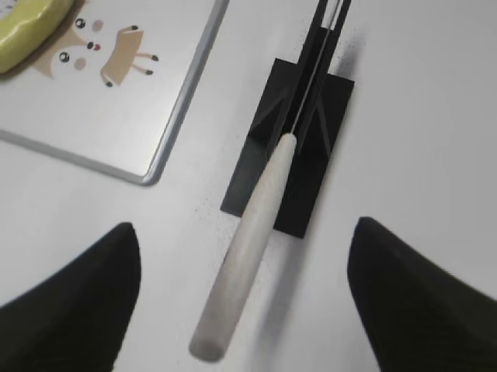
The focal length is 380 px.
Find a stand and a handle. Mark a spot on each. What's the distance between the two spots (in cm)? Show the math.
Stand: at (311, 116), depth ≈ 22.4 cm
Handle: at (248, 256), depth ≈ 19.0 cm
Gap in the image plane ≈ 8.3 cm
Depth gap = 22.4 − 19.0 = 3.4 cm
Straight-line distance = √(gap in the image plane² + depth gap²) = √(8.3² + 3.4²) = 9.0 cm
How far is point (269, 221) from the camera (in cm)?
19.7
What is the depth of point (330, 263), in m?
0.33
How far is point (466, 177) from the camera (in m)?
0.34
